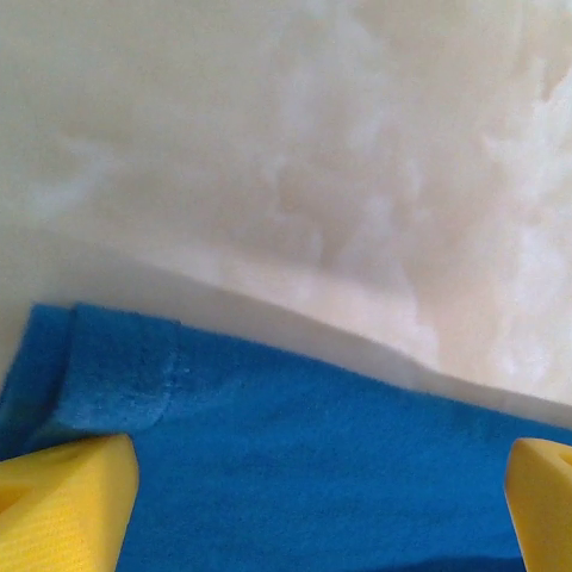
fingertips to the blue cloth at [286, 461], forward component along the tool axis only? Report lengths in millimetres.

~17 millimetres

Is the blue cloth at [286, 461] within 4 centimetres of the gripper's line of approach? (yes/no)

yes

